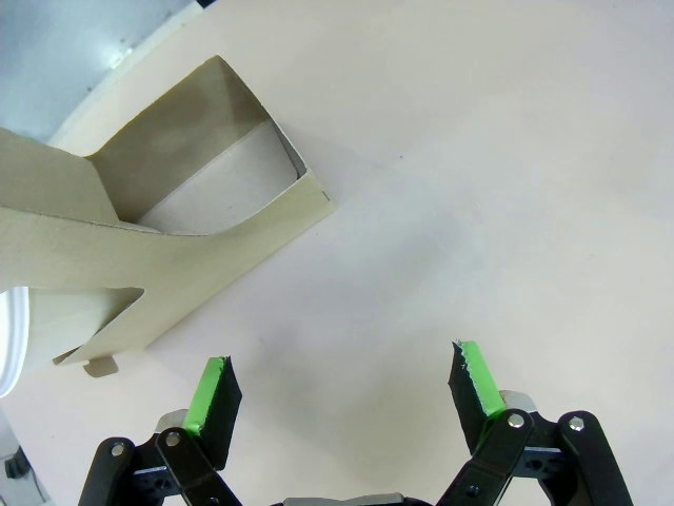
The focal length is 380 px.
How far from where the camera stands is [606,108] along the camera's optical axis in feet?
0.745

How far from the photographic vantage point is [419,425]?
23.2 centimetres

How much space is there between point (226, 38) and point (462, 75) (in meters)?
0.192

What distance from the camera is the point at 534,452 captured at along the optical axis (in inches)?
3.19

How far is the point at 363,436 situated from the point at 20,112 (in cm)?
176.0

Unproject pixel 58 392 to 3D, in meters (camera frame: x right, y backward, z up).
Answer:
(-0.258, -0.272, -0.124)

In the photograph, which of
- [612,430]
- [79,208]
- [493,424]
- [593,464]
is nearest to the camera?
[593,464]

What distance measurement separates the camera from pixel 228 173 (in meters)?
0.262

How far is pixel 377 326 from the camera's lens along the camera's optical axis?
24.1 cm

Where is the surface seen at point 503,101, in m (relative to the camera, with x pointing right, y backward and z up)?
(0.119, -0.239, 0.112)

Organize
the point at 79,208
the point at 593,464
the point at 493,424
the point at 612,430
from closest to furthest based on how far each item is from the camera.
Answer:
the point at 593,464
the point at 493,424
the point at 79,208
the point at 612,430

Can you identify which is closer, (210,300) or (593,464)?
(593,464)

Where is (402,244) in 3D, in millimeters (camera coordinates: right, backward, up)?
(42, -242, 9)

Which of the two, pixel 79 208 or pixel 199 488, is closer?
pixel 199 488

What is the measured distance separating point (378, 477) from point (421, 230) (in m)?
0.170

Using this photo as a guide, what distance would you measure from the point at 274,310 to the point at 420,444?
13.4 centimetres

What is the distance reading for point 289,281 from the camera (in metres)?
0.251

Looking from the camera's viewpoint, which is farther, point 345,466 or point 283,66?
point 283,66

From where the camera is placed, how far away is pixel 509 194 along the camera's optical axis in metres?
0.235

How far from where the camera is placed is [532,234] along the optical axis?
23.1 centimetres

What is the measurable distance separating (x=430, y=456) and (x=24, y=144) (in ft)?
0.949

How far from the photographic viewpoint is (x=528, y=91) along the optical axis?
0.778 feet

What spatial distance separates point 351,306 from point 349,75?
0.164 metres
